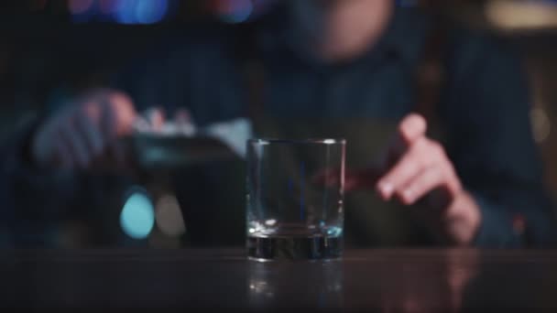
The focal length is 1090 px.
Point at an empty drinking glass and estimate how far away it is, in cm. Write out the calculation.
Pixel: (295, 199)
Opposite edges: (291, 258), (299, 140)
Span in pixels = sqrt((299 - 291)^2 + (258 - 140)^2) = 118 px
Actual span: about 9.8 cm
Depth = focal length * actual span / span in pixels = 1090 * 9.8 / 118 = 90.5 cm
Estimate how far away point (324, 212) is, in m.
0.911
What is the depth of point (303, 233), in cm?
89.6
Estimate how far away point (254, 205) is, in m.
0.909
